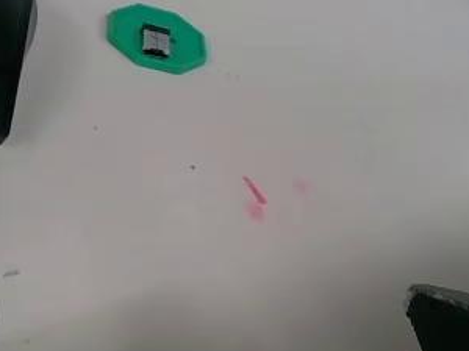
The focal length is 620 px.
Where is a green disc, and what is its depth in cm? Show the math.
Location: (153, 38)
Edge pixels: (107, 26), (206, 51)
Apparent span = sqrt((206 - 107)^2 + (51 - 26)^2) = 102 px
Real span ≈ 4.5 cm
Depth = focal length * real span / apparent span = 620 * 4.5 / 102 = 27.4 cm
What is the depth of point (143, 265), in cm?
18.6
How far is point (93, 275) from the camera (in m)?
0.179
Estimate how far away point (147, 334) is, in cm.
17.2
